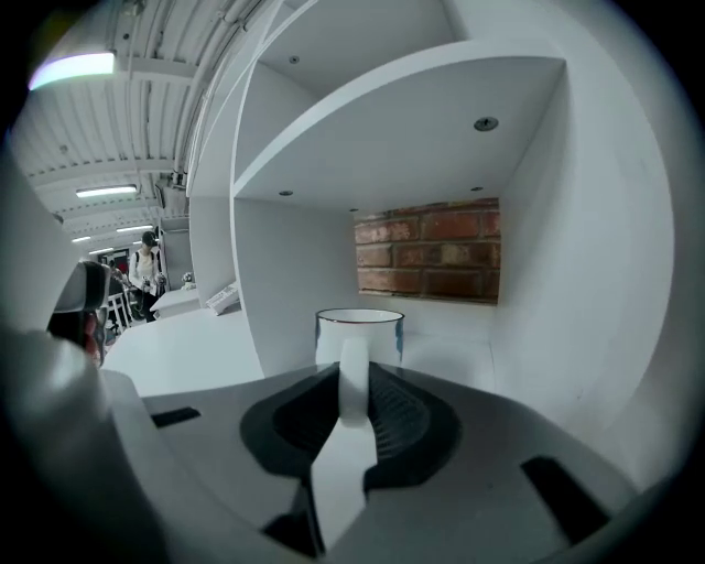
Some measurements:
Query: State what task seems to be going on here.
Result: The gripper seems to be picking up or placing a white cup in a shelf compartment.
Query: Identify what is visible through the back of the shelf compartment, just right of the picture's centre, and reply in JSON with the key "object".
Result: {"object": "red brick wall"}
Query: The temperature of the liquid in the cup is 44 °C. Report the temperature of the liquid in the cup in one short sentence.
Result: The liquid in the cup is at 44 °C.
Query: What depth would a depth sensor at the camera report for pixel (455,369)? (Unit: mm) A rough figure will do.
Result: 192
Query: how far away is the upright white cup at (361,329) from the camera in this shot
(Unit: mm) A rough figure will do.
Result: 113
Query: quick check: pixel (447,147) or pixel (394,206) closer to cam?
Result: pixel (447,147)
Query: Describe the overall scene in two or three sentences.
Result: A gripper is positioned in front of a white shelving unit, with a white, dark-rimmed cup directly ahead of it and a patch of red brick visible at the back of the compartment. To the left, a room with a white corrugated ceiling and bright strip lights stretches away, with a person standing in the background.
